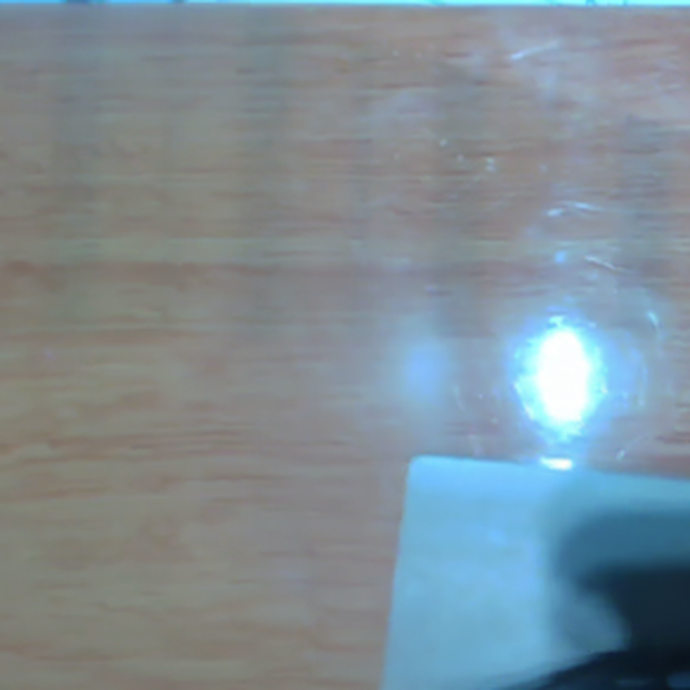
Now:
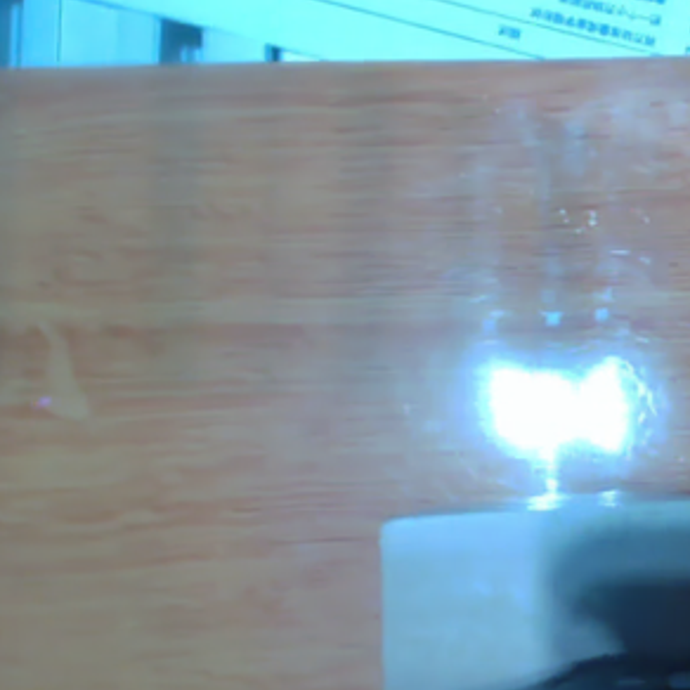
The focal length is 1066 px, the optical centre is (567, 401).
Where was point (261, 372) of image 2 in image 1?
[158, 310]
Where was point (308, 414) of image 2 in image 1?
[204, 353]
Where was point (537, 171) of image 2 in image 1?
[436, 117]
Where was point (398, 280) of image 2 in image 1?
[295, 222]
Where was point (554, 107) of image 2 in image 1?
[453, 53]
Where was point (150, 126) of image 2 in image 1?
[52, 63]
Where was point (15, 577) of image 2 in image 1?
out of view
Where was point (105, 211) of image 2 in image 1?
[6, 147]
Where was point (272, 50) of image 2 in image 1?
out of view
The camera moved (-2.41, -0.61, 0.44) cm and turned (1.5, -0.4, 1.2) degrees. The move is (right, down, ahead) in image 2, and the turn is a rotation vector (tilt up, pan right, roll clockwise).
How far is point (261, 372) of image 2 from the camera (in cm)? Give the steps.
Match in image 1: (158, 310)
Lens distortion: small
Without the rotation = (158, 310) rotated by (-1.5, 0.4, -1.2) degrees = (166, 347)
Shift in x = 166 − 261 = -95 px
Pixels from centre = 166 − 567 = -401 px
Depth = (focal length × move right − pixels from centre × move ahead) ÷ shift = (1066 × (-2.41) − (-401) × 0.44) ÷ (-95) = (-2569.06 − (-176.44)) ÷ (-95) = -2392.62 ÷ (-95) = 25.2 cm
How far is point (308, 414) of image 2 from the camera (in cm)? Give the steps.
Match in image 1: (204, 353)
Lens distortion: small
Without the rotation = (204, 353) rotated by (-1.5, 0.4, -1.2) degrees = (212, 389)
Shift in x = 212 − 308 = -96 px
Pixels from centre = 212 − 567 = -355 px
Depth = (focal length × move right − pixels from centre × move ahead) ÷ shift = (1066 × (-2.41) − (-355) × 0.44) ÷ (-96) = (-2569.06 − (-156.2)) ÷ (-96) = -2412.86 ÷ (-96) = 25.1 cm
